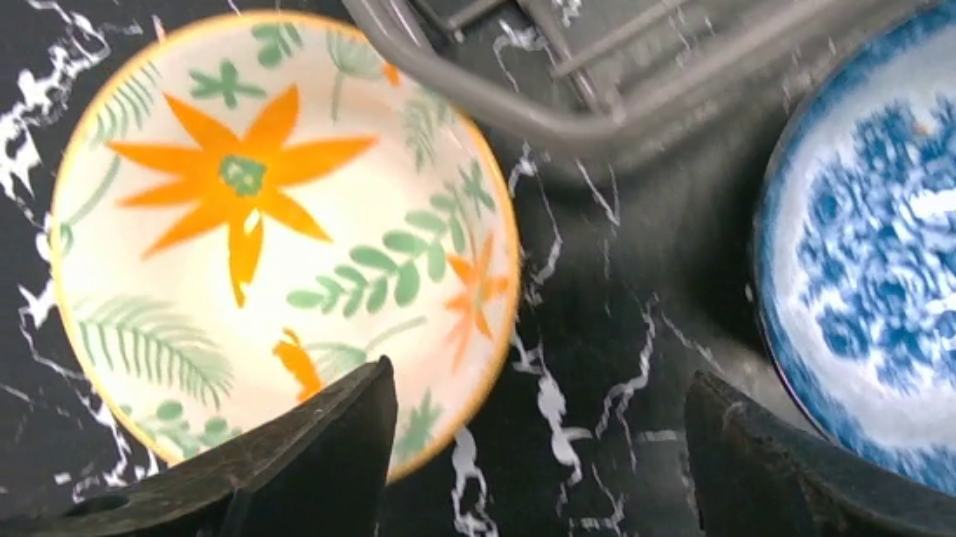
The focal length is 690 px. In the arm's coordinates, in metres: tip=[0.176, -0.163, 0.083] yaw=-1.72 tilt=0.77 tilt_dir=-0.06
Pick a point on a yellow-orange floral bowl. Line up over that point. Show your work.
Yellow-orange floral bowl: at (276, 215)
Going straight down, the gripper lands at: (558, 336)
Gap right in the image ≈ -0.084 m
Gap up in the image ≈ 0.038 m
Image right, in the arm's axes = (cos(yaw), sin(yaw)) = (cos(-1.72), sin(-1.72)) = (-0.149, -0.989)
Image up, in the arm's axes = (-sin(yaw), cos(yaw)) = (0.989, -0.149)
Move = gap right × image right + gap up × image up = -0.084 × (-0.149, -0.989) + 0.038 × (0.989, -0.149) = (0.050, 0.077) m
New position = tip + move = (0.176, -0.163) + (0.050, 0.077) = (0.226, -0.086) m
Distance to move = √(0.050² + 0.077²) = 0.092 m
Lined up already (within 0.02 m)? 0.092 ≥ 0.02, so no
